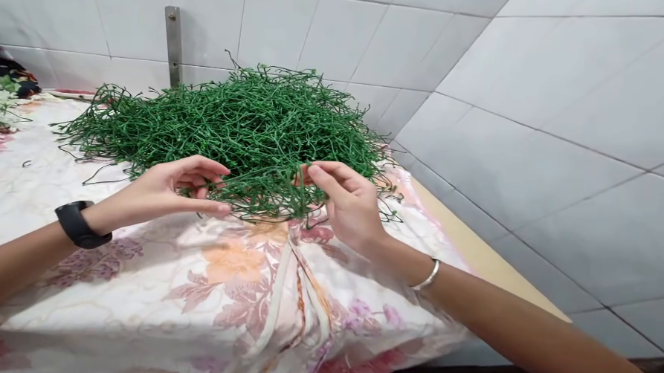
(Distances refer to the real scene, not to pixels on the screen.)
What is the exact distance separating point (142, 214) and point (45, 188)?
0.211 metres

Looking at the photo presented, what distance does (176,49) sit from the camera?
428 mm

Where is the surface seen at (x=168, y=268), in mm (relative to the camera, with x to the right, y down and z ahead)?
(-154, 110, 198)

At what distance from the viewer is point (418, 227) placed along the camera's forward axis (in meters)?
0.386

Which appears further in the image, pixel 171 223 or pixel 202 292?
pixel 171 223

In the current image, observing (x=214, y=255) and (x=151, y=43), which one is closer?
(x=214, y=255)

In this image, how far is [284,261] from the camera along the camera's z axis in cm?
25.2

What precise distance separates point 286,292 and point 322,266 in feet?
0.175

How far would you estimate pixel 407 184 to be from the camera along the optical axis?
0.485m

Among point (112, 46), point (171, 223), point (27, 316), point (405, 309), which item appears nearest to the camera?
point (27, 316)

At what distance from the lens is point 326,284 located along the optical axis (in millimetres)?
253

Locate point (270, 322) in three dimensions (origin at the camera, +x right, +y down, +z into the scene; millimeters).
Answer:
(-53, 155, 208)

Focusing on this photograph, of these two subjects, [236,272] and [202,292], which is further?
[236,272]

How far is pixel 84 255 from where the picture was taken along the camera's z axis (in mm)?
169

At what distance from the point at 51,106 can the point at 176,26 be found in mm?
366

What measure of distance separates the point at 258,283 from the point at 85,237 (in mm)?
160

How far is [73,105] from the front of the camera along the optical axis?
35.9cm

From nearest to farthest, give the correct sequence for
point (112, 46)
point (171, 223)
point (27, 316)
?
point (27, 316) < point (171, 223) < point (112, 46)

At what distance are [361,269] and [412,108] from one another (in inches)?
26.97

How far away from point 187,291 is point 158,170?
14.7 centimetres

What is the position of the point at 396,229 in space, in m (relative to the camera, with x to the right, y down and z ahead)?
(0.077, 0.076, 0.375)

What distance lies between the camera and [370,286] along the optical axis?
276mm

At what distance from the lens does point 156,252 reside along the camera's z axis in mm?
205
